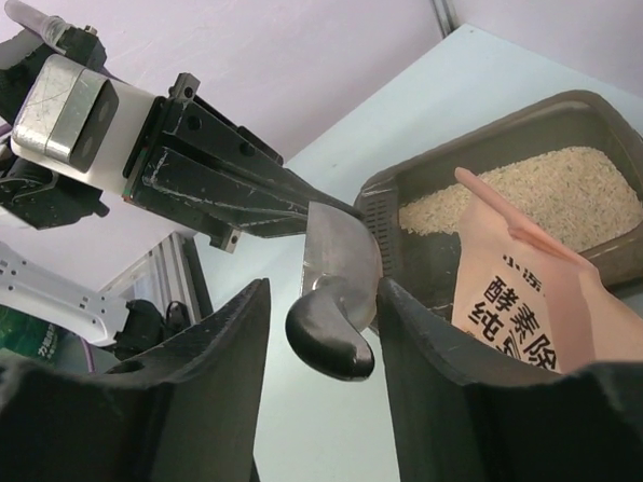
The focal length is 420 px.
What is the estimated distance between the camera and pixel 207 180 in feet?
0.765

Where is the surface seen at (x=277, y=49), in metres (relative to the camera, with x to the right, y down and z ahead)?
(-0.081, -0.355, 0.775)

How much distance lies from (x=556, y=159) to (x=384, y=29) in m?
0.451

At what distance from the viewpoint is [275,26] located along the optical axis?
747 mm

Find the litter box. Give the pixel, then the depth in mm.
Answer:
[483,129], 536 mm

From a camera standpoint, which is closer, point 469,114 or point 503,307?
point 503,307

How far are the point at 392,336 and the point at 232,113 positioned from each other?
78.4cm

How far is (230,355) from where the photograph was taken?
8.5 centimetres

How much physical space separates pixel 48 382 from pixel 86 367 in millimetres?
965

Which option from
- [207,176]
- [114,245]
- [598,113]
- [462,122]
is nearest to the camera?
[207,176]

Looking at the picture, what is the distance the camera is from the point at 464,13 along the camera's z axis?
0.800 m

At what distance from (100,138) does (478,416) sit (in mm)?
205

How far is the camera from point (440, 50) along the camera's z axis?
0.816 metres

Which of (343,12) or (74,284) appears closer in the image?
(74,284)

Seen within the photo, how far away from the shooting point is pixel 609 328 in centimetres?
20.0

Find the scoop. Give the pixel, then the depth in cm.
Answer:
[332,324], 12.4 cm

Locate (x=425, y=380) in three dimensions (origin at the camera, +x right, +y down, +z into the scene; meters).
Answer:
(0.019, 0.025, 0.075)

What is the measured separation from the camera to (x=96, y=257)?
2.991 feet

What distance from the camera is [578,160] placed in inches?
21.44
